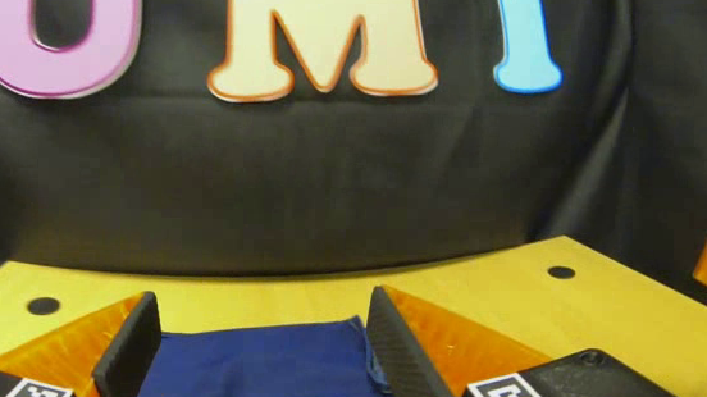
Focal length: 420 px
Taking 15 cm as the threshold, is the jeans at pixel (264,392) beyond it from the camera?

Yes

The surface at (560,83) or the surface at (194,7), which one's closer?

The surface at (194,7)

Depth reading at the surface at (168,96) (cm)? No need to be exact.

47 cm

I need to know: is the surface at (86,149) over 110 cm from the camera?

No

